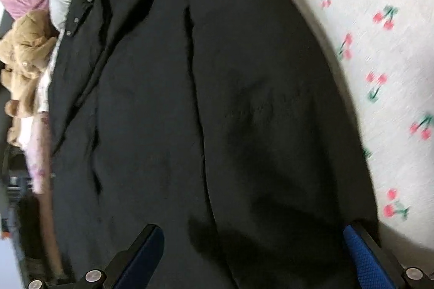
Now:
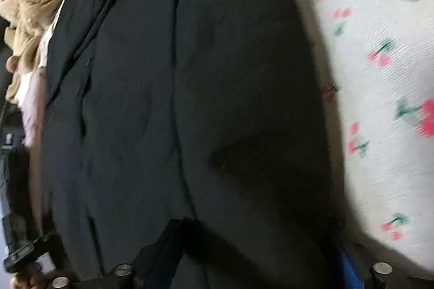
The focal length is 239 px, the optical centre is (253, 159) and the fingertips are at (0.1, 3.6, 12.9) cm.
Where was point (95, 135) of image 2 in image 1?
[112, 192]
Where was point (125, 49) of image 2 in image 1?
[134, 102]
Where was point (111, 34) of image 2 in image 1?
[115, 84]
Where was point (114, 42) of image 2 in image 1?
[119, 94]
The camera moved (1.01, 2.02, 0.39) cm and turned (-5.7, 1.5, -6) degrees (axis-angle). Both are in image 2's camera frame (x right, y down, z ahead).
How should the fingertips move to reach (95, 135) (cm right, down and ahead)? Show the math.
Match in image 1: (112, 192)
Lens distortion: too large to triangulate
Depth ~ 21.4 cm
Right of the camera ~ -16.8 cm
Down from the camera ~ -2.6 cm
From the fingertips = (right, down, depth) - fingertips = (-16.8, -2.6, 21.4) - (0.1, 3.6, 12.9) = (-16.9, -6.2, 8.5) cm
Would closing now pinch that exact spot? no
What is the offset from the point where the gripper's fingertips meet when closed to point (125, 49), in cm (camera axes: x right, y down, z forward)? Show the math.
Match in image 1: (134, 102)
Lens distortion: too large to triangulate
Depth ~ 19.7 cm
Right of the camera ~ -12.9 cm
Down from the camera ~ -11.1 cm
From the fingertips = (right, down, depth) - fingertips = (-12.9, -11.1, 19.7) - (0.1, 3.6, 12.9) = (-13.0, -14.7, 6.8) cm
Would closing now pinch that exact spot? no
